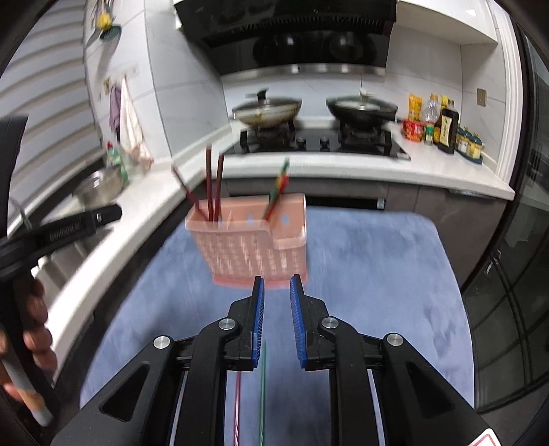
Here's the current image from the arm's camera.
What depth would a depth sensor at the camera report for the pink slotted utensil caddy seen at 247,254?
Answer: 33.2 cm
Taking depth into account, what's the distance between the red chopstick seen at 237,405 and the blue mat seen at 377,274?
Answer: 33.3 cm
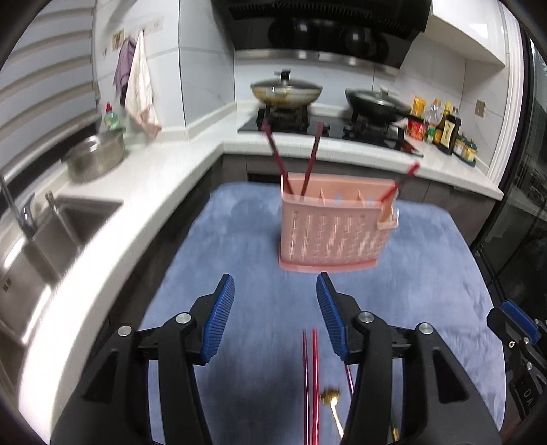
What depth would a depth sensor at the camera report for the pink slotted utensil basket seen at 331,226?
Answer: 28.6 cm
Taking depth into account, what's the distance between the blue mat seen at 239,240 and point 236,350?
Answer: 21.3 cm
